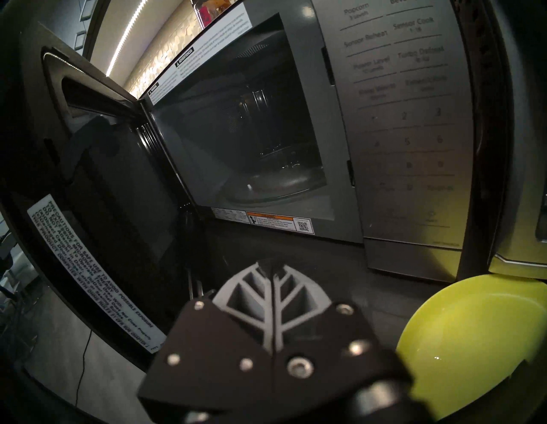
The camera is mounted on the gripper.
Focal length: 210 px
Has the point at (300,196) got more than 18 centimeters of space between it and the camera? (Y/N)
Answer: Y
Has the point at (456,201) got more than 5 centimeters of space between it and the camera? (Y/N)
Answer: Y
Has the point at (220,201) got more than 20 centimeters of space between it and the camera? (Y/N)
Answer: Y
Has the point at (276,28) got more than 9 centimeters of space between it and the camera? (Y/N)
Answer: Y
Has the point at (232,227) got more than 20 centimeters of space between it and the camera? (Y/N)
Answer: Y
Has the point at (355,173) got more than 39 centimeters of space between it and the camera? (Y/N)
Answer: N
